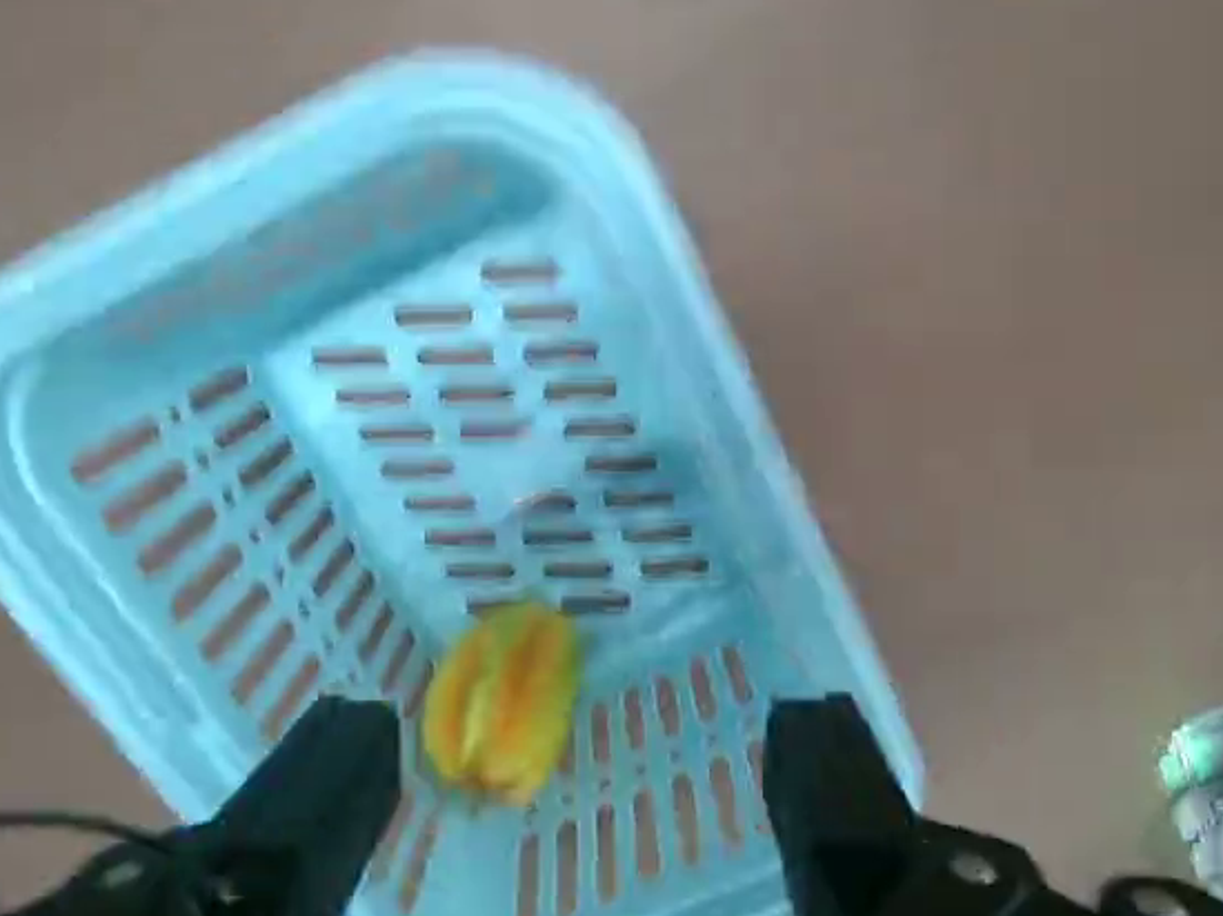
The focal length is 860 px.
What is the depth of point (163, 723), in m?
0.284
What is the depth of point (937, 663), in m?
0.494
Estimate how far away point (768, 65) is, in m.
0.389
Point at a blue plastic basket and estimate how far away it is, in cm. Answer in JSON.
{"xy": [461, 78], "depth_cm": 21.9}
